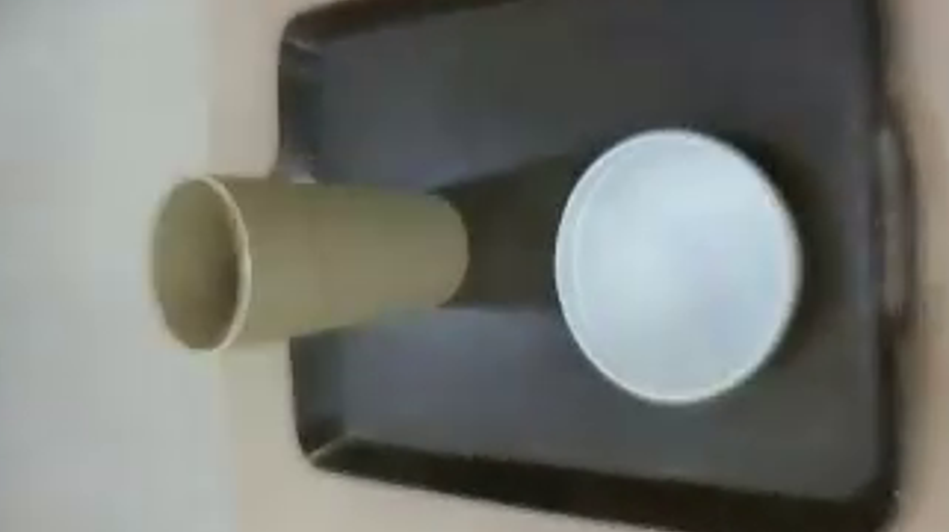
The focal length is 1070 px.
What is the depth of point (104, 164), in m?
2.593
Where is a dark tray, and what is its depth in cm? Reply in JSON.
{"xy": [477, 84], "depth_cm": 58.8}
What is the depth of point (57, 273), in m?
2.825
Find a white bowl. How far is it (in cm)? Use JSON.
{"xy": [681, 252], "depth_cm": 48.2}
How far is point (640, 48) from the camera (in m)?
0.518
